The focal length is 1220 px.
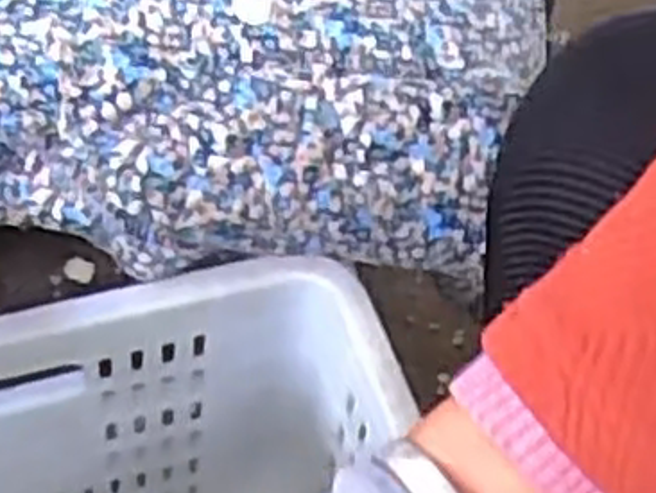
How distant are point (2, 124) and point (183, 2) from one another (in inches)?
3.49

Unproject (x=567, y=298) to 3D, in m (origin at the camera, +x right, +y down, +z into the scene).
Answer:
(0.061, 0.013, 0.328)

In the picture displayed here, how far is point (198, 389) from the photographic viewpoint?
63.5 cm

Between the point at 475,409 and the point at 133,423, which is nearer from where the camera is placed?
the point at 475,409

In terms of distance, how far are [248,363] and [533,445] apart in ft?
1.055

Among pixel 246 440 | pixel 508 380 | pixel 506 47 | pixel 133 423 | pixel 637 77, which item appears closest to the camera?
pixel 508 380

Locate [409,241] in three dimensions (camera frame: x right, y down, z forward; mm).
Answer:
(33, -2, 509)

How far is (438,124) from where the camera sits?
0.502 meters

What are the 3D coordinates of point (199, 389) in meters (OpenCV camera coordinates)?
(-0.067, 0.075, 0.637)

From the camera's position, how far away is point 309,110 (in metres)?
0.490

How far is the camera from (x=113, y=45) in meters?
0.482

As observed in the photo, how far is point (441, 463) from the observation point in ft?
1.070

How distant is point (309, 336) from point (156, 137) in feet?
0.521

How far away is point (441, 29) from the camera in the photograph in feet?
1.691

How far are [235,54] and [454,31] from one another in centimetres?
9.4

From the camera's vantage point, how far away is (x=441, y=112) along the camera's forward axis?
0.503 meters

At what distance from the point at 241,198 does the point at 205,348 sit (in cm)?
13.7

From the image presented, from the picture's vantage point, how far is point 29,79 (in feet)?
1.551

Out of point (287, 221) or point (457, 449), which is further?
point (287, 221)

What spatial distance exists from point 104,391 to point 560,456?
0.324 m

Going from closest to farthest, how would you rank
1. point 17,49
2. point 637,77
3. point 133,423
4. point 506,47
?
point 637,77 → point 17,49 → point 506,47 → point 133,423

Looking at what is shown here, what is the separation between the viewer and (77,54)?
0.479m

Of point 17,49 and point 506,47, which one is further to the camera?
point 506,47
